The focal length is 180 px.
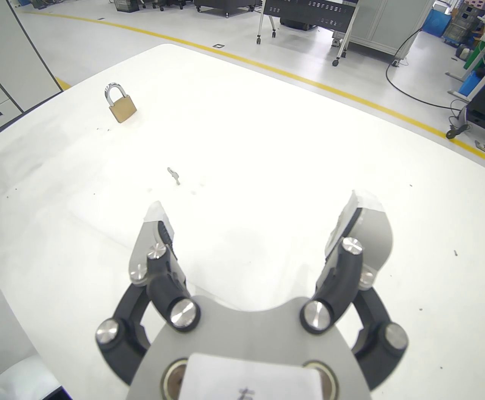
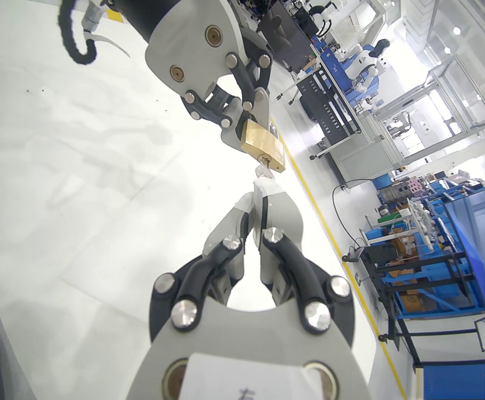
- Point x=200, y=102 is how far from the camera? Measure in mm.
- 165 mm
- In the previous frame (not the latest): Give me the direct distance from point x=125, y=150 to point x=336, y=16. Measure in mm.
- 2692 mm
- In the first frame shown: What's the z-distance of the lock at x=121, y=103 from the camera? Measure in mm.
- 322 mm
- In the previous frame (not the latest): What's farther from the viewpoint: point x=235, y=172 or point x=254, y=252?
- point x=235, y=172
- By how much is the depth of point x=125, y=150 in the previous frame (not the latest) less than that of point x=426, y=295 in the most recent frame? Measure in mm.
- 1725 mm
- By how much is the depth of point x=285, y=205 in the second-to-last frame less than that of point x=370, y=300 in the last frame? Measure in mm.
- 1869 mm
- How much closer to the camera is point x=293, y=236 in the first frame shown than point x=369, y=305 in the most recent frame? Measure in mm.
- 1802 mm
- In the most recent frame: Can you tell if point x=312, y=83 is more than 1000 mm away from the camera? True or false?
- true
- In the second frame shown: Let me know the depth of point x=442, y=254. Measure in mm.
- 2067 mm
